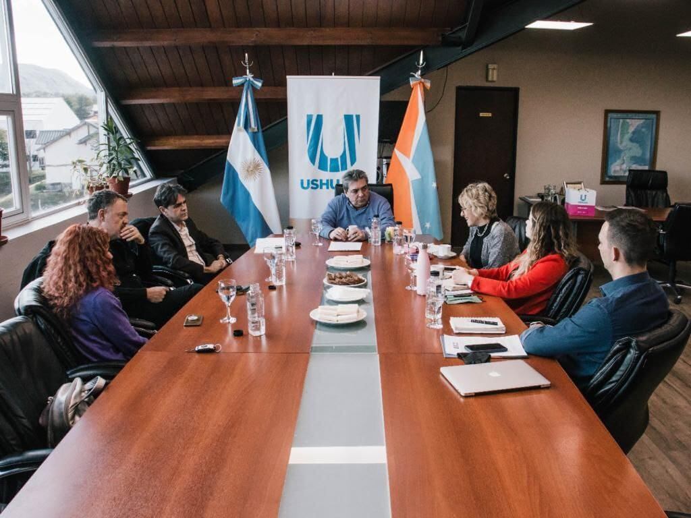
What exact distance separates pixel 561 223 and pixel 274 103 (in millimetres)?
3750

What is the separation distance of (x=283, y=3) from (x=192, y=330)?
3.35 meters

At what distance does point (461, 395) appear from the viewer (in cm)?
149

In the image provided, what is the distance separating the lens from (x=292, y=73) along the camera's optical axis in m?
5.23

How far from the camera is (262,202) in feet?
17.4

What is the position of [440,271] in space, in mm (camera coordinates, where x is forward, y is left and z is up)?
(2705, -464, -61)

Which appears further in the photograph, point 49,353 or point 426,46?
point 426,46

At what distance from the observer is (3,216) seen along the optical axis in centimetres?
358

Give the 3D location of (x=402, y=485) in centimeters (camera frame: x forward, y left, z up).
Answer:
(111, -11, -46)

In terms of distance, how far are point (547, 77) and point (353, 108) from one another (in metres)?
3.12

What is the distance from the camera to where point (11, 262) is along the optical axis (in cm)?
335

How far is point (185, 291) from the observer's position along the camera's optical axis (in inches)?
128

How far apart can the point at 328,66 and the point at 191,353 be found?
403 centimetres

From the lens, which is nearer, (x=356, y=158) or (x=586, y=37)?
(x=356, y=158)

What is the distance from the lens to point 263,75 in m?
5.20

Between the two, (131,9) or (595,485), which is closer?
(595,485)

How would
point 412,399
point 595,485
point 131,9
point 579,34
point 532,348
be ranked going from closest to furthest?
point 595,485, point 412,399, point 532,348, point 131,9, point 579,34

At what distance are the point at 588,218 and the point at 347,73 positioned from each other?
109 inches

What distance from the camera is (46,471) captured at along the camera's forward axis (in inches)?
46.3

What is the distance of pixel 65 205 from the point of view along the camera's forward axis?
444cm

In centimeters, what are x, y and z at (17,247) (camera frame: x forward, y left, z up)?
(341, 203, 7)

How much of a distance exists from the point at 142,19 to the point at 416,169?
2.71 m

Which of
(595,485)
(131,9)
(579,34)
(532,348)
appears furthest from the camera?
(579,34)
